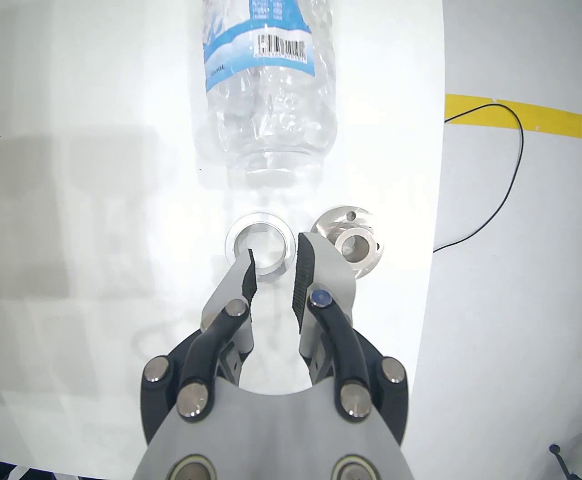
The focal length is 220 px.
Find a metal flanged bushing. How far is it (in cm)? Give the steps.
Position in the image: (352, 229)
Endpoints: (329, 210), (378, 261)
Apparent size = √((378 - 329)² + (261 - 210)²) = 71 px
True size ≈ 5.2 cm
Depth = focal length · true size / apparent size = 220 · 5.2 / 71 = 16.1 cm
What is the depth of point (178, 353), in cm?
7.5
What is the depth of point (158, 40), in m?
0.14
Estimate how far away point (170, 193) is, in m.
0.16
